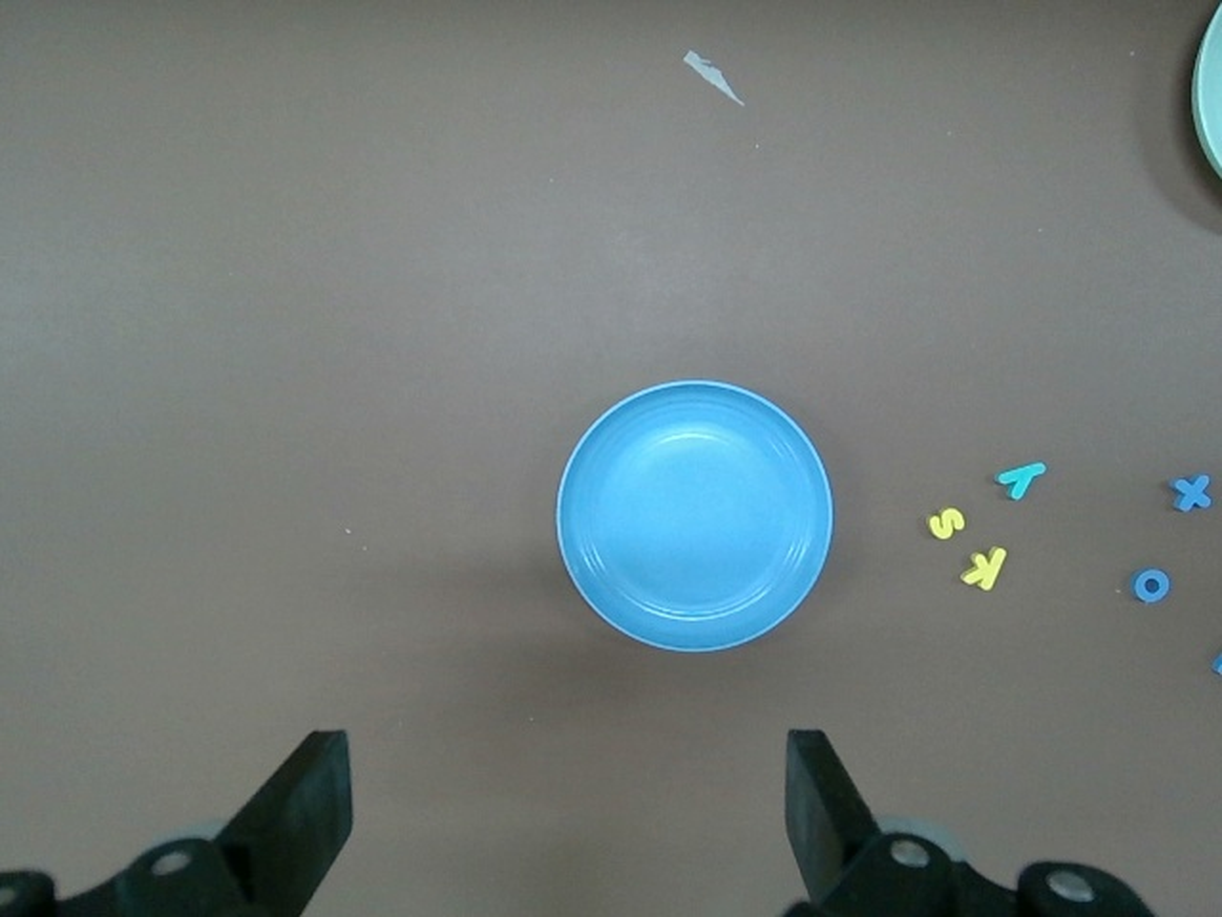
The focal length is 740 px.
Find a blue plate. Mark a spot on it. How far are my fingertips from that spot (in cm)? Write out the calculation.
Where the fingertips would meet: pixel (570, 746), depth ≈ 16.4 cm
Blue plate: pixel (694, 505), depth ≈ 54.9 cm
Forward = object depth - fingertip depth = 54.9 - 16.4 = 38.5 cm
Right of the fingertips ≈ 6.7 cm
Down from the fingertips ≈ -3.4 cm
Distance = sqrt(forward^2 + right^2 + down^2) = sqrt(38.5^2 + 6.7^2 + (-3.4)^2) = 39.2 cm
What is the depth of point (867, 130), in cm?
52.7
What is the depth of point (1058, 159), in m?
0.53
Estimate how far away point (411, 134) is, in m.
0.54
